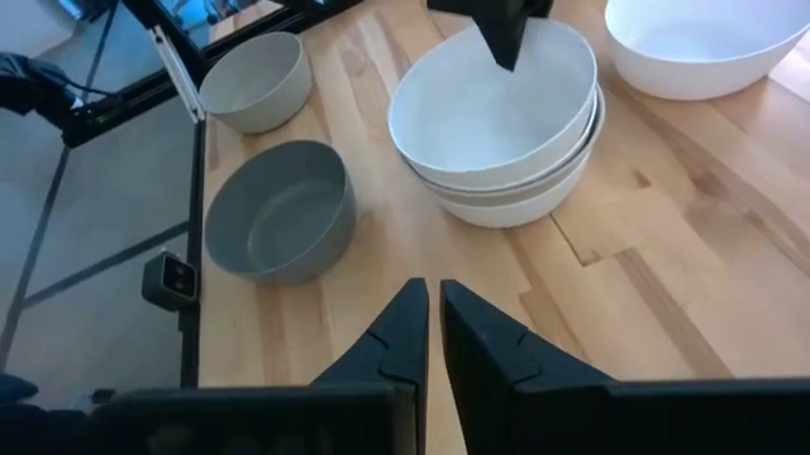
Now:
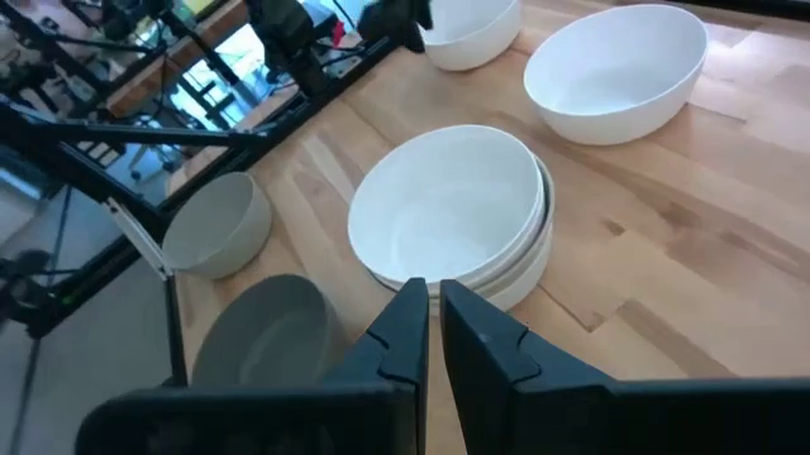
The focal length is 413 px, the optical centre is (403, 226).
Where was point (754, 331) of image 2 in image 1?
[735, 303]
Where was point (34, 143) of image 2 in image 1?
out of view
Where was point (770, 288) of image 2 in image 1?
[767, 271]
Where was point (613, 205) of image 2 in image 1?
[649, 158]
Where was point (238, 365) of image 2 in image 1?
[252, 214]
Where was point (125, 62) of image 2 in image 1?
out of view
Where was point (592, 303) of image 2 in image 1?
[595, 242]
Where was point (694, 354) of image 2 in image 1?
[671, 308]
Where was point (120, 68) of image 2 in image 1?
out of view
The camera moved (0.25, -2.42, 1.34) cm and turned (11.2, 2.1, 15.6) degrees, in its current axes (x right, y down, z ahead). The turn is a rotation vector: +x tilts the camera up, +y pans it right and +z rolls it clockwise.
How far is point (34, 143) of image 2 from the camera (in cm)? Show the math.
In image 1: out of view, so can't triangulate
Depth by eye ~ 54.8 cm
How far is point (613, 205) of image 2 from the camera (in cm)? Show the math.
In image 1: (649, 158)
Lens distortion: small
With the camera's turn undone = (649, 158) rotated by (-11.2, -2.1, -15.6) degrees = (608, 180)
Disparity in y = 180 - 205 = -25 px
Pixels from centre = 180 - 226 = -46 px
Depth = (focal length * move down - pixels from centre * move ahead) / disparity = (413 * (-2.42) - (-46) * 1.34) / (-25) = (-999.46 - (-61.64)) / (-25) = -937.82 / (-25) = 37.5 cm
